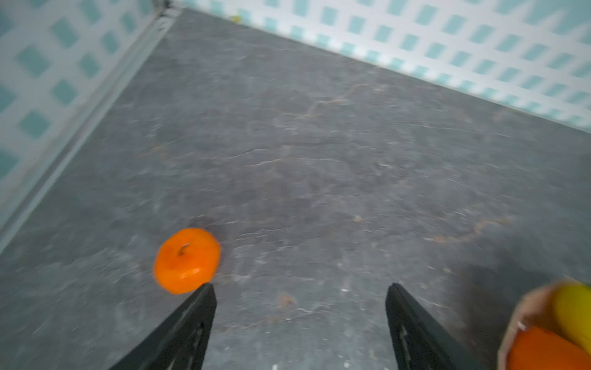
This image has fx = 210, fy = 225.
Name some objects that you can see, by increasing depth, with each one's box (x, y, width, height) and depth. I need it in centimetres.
- orange fruit: [153, 228, 67, 66], 20.5 cm
- cardboard bowl: [497, 279, 79, 91], 24.4 cm

